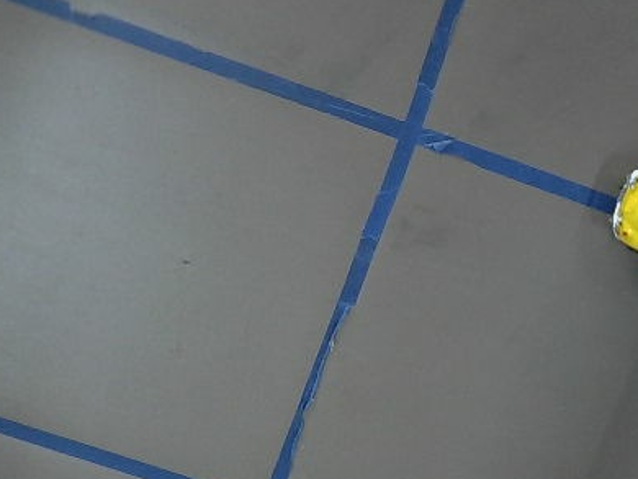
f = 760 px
The spot at pixel x=326, y=376 lies at roughly 0.443 m from the camera.
The camera depth at the spot at pixel x=331, y=133 is 0.417 m.
The z-distance from the camera to the spot at pixel x=552, y=304 is 0.428 m.
Taking depth into account, the spot at pixel x=383, y=71 and the spot at pixel x=331, y=133 are 0.044 m apart.
The segment joining the spot at pixel x=552, y=304 and the spot at pixel x=20, y=54 has a length of 0.322 m.
